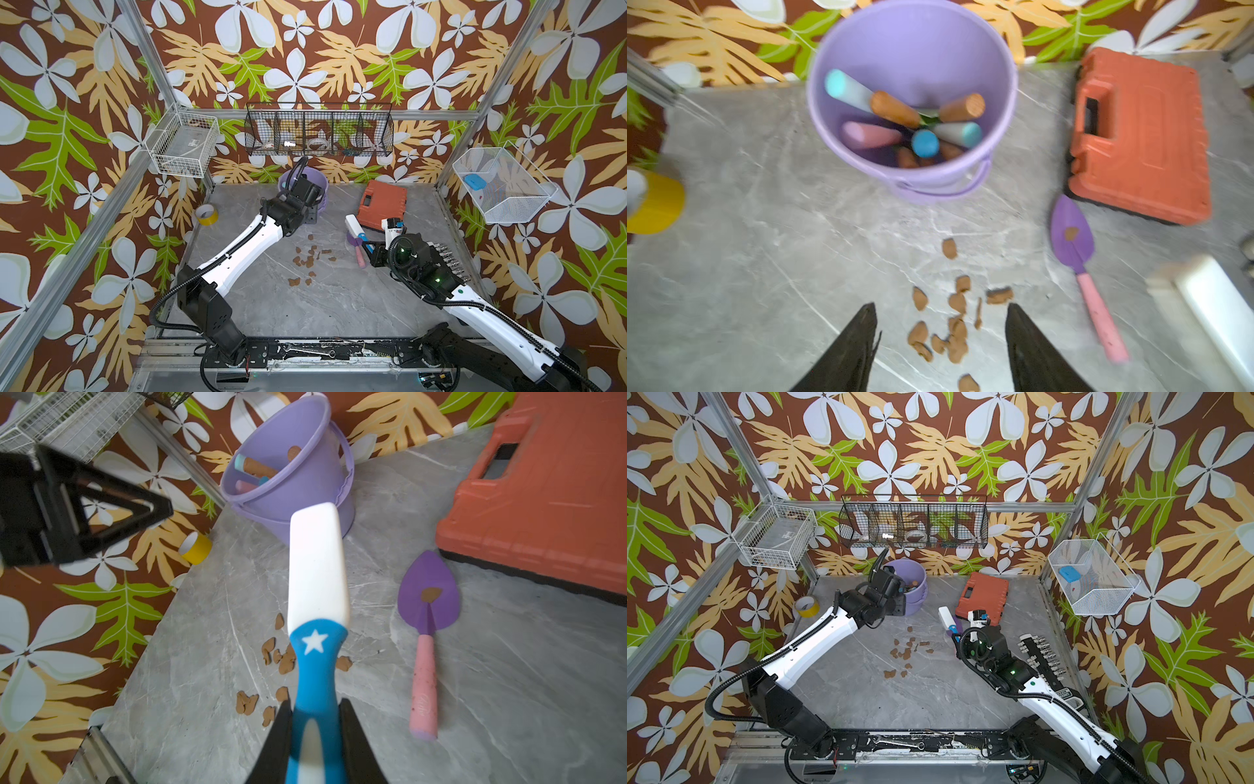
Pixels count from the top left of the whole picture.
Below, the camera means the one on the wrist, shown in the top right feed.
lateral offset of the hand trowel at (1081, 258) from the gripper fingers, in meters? 0.220m right.
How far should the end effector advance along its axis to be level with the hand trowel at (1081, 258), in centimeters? 19.8cm.
